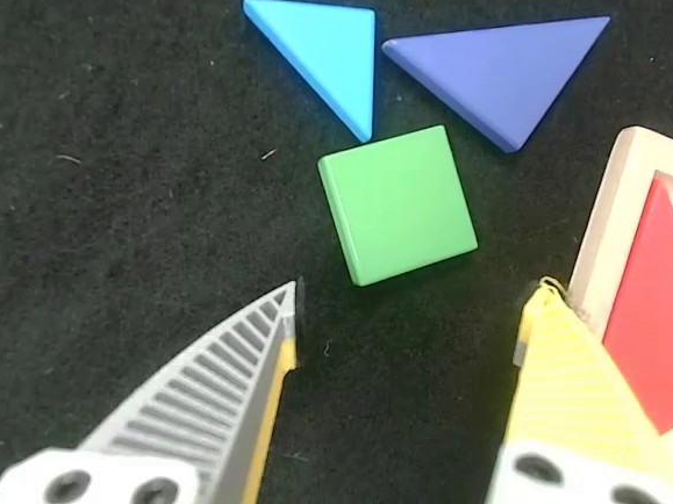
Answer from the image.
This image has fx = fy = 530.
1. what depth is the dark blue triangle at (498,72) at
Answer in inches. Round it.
6 inches or so.
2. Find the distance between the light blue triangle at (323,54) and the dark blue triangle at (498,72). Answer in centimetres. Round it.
Approximately 5 centimetres.
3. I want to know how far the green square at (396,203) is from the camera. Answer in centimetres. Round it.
14 centimetres, roughly.
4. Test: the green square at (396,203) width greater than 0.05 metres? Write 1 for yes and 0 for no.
0
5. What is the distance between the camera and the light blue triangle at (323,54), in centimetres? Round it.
The depth is 14 centimetres.
